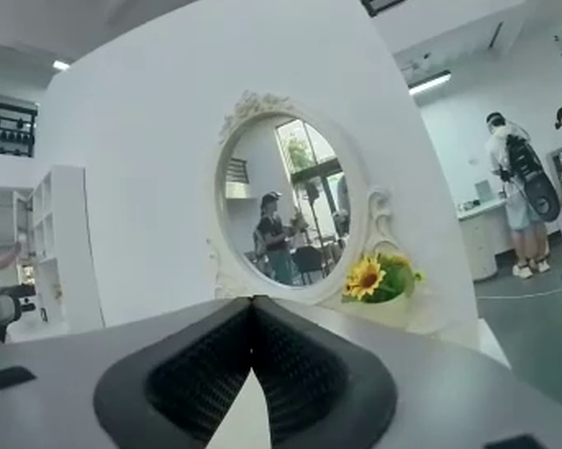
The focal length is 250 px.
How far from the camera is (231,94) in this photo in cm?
84.5

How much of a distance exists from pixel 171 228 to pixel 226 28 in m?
0.923

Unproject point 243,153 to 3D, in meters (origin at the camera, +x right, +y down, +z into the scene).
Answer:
(-0.134, -0.254, 0.855)

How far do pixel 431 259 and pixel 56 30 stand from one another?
19.781 ft

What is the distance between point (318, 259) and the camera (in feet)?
2.510

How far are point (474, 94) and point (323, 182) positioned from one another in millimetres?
3264

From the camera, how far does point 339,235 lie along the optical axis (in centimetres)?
72.8

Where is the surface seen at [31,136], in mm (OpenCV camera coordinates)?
(-3611, -1117, 2407)

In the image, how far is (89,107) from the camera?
1.440m

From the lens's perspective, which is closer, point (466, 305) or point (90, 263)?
point (466, 305)

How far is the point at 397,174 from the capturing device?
647 millimetres

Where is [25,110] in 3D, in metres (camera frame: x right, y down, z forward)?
(-3.819, -1.535, 2.309)

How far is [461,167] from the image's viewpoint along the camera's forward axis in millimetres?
2726

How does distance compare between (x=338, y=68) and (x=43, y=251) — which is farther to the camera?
(x=43, y=251)

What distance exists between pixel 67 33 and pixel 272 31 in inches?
204.38

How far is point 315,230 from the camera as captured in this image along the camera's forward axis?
766 millimetres

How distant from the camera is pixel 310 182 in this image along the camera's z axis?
75.9cm

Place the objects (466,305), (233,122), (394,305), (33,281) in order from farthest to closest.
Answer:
(33,281), (233,122), (466,305), (394,305)

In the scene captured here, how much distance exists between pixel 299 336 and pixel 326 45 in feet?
2.843

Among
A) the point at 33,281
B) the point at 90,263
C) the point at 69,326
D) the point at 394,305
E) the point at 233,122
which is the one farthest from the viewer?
the point at 33,281

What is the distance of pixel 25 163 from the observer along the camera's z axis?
7.012 ft

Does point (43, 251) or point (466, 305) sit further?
point (43, 251)

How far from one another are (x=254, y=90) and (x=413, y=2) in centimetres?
220.3
